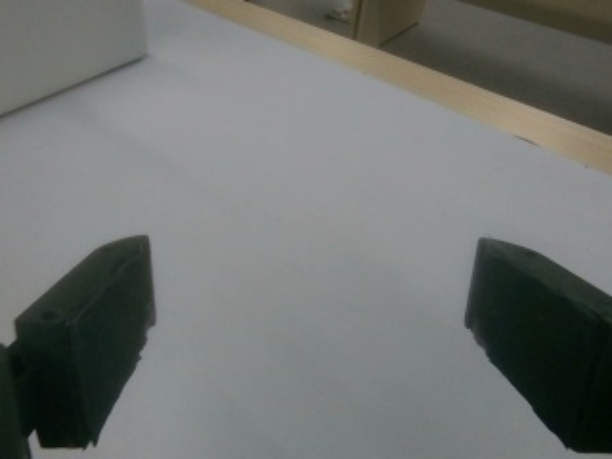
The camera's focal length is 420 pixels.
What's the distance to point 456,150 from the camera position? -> Its depth is about 33.2 centimeters.
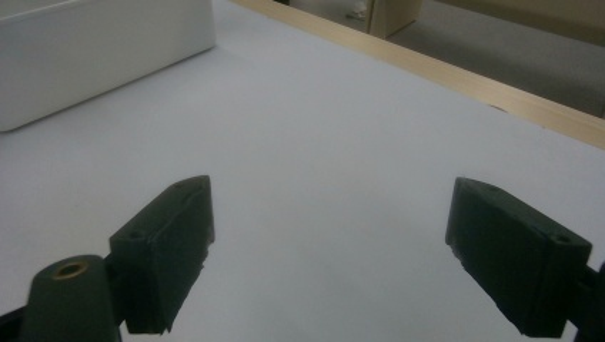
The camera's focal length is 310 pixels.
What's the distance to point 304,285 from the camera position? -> Its depth is about 20.1 centimeters.
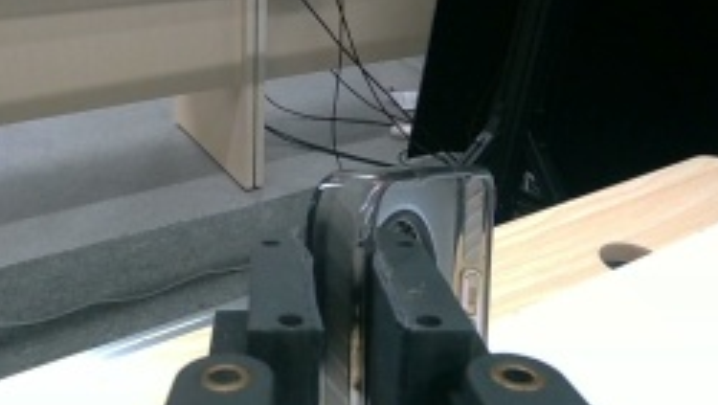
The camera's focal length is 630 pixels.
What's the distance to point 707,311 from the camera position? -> Its depth is about 42.1 centimeters.
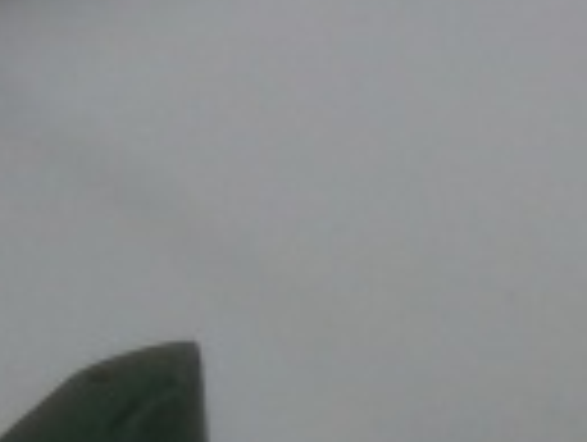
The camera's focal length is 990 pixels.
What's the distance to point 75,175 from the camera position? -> Its depth is about 31.8 centimeters.
